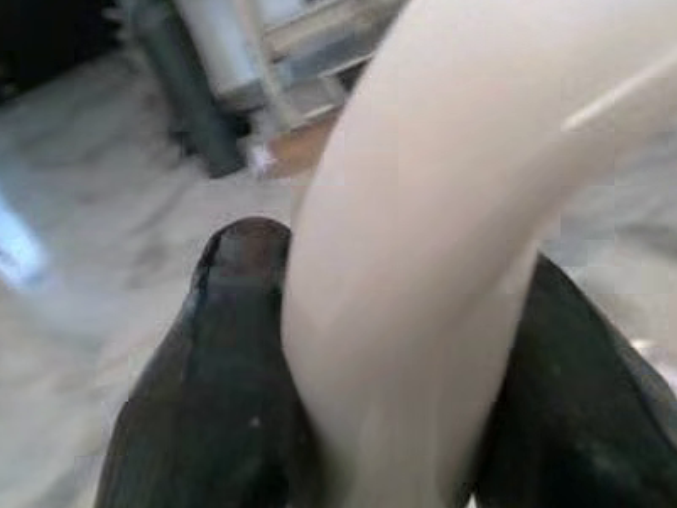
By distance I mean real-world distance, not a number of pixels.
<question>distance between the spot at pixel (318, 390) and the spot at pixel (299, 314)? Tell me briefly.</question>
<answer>Around 0.7 cm.</answer>
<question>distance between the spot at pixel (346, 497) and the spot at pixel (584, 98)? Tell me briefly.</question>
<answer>Around 4.4 cm.</answer>
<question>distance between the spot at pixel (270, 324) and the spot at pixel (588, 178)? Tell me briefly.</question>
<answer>Around 3.2 cm.</answer>
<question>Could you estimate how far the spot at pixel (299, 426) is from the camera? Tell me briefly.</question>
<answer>It's about 6.2 cm away.</answer>
